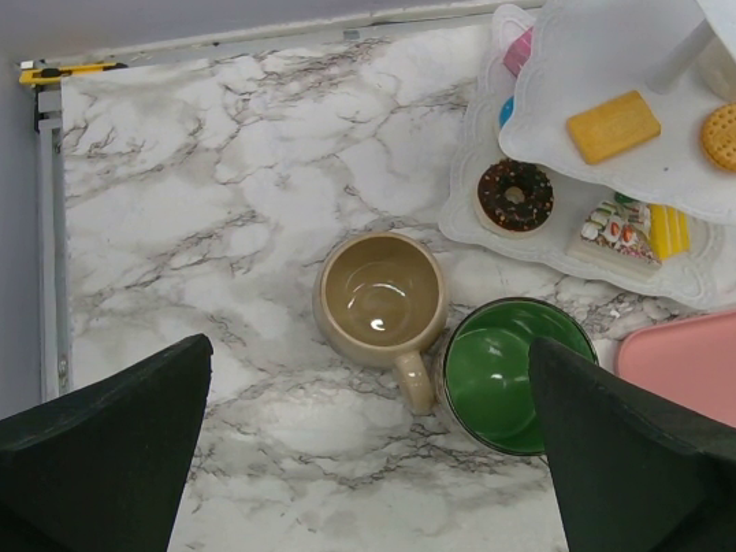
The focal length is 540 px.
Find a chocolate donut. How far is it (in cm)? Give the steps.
Pixel: (515, 192)
Endpoints: (489, 169), (542, 222)
Size in the image = sqrt((542 - 489)**2 + (222 - 169)**2) = 75 px
Actual size ~ 6.4 cm
Distance = focal length * actual size / size in the image = 540 * 6.4 / 75 = 46.1 cm
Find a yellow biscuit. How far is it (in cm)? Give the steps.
Pixel: (621, 123)
Endpoints: (603, 103), (623, 149)
Size in the image = sqrt((623 - 603)**2 + (149 - 103)**2) = 50 px
Actual size ~ 3.4 cm
Distance = focal length * actual size / size in the image = 540 * 3.4 / 50 = 36.7 cm
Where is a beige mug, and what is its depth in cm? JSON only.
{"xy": [380, 304], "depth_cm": 44.4}
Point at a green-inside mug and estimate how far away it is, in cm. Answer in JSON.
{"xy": [480, 363], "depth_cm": 38.3}
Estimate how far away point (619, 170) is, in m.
0.353
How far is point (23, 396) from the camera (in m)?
0.440
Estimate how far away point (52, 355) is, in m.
0.451
